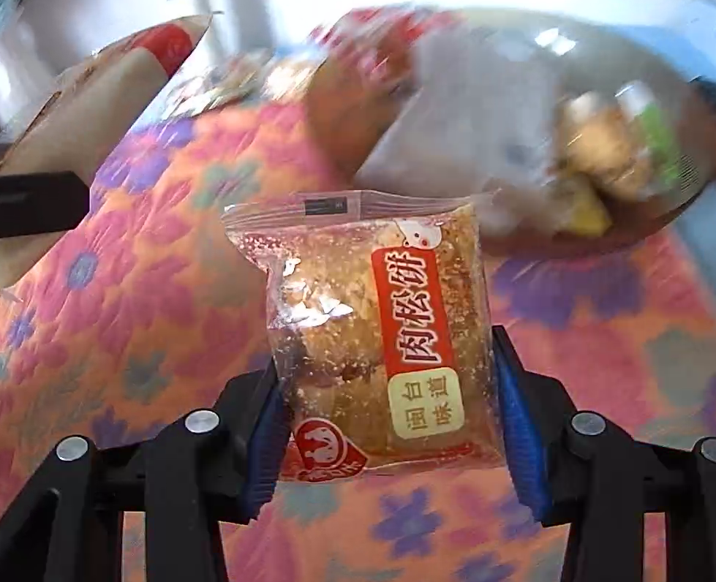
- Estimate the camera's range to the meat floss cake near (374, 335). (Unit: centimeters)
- 9.3 centimetres.
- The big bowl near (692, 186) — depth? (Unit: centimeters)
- 19.3 centimetres.
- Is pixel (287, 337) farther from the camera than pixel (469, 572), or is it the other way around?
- Pixel (469, 572).
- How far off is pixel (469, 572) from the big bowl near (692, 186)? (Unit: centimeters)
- 22.5 centimetres.
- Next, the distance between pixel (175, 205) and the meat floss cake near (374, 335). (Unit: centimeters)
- 27.6 centimetres.
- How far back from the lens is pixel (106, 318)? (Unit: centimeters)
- 26.3 centimetres.
